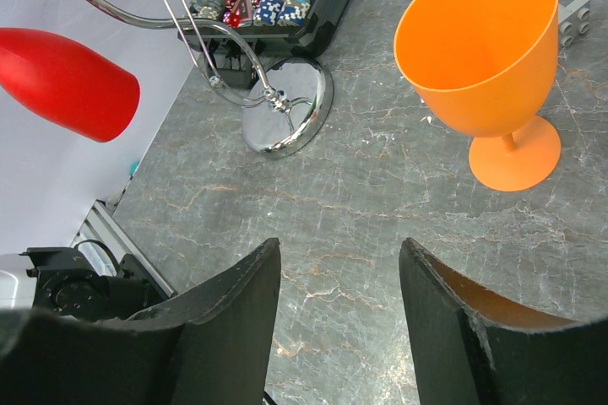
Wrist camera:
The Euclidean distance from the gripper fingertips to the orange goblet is 180mm.
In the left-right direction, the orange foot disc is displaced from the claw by 144mm to the right.
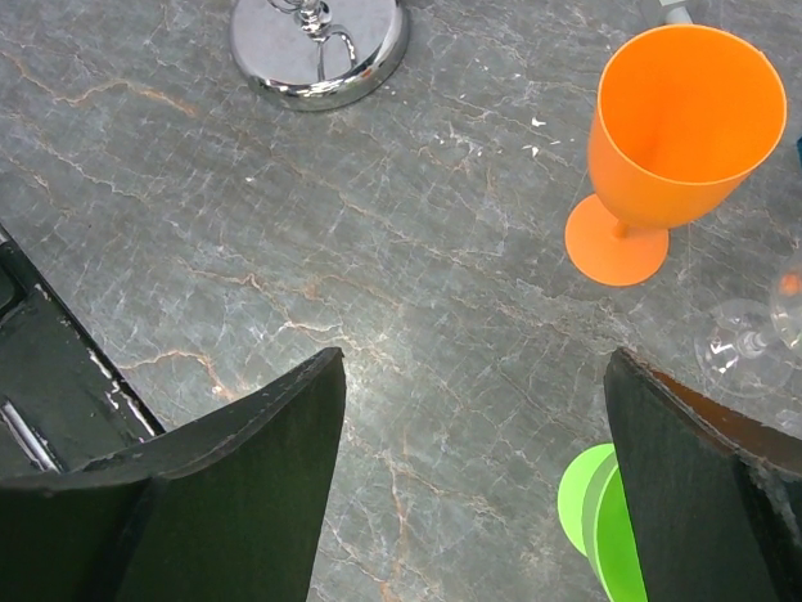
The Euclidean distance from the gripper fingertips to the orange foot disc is 268mm.
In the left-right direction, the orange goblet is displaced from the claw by 115mm to the right.
